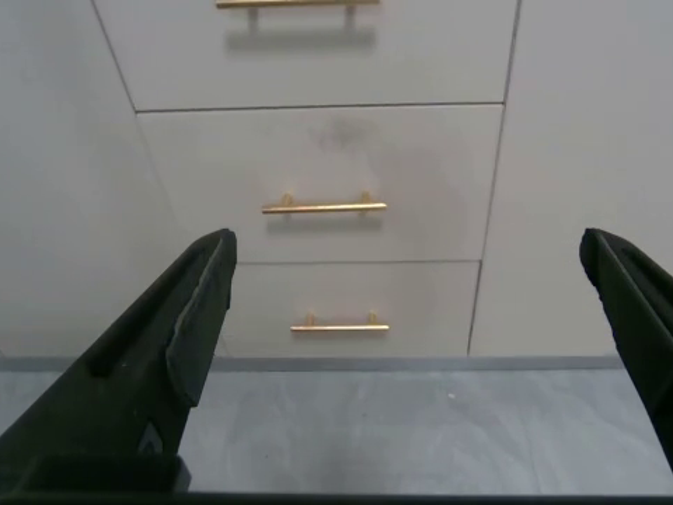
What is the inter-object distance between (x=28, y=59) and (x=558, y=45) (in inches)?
21.08

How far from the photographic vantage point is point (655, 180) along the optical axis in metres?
0.521

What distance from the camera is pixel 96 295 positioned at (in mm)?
749

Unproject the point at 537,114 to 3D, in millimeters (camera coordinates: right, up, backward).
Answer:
(219, 150, -479)

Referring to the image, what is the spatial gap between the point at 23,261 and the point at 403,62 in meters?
0.615

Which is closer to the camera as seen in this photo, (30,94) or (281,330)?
(30,94)

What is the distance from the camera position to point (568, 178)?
528 millimetres

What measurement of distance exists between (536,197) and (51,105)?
0.567 m

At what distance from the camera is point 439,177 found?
543mm

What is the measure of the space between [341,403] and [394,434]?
10.2 cm

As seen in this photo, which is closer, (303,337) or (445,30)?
(445,30)

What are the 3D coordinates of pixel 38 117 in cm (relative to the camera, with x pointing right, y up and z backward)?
(-32.9, 15.1, -54.1)

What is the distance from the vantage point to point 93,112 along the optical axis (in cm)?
53.0

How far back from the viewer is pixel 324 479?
26.63 inches

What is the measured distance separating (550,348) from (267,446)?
0.494m

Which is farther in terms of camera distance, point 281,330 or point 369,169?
point 281,330

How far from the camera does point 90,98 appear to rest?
0.519 metres

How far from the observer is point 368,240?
24.36 inches

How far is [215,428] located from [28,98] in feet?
1.710

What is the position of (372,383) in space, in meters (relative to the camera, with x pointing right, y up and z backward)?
(0.064, -0.225, -0.787)

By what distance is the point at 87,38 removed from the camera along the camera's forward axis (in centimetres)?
47.5
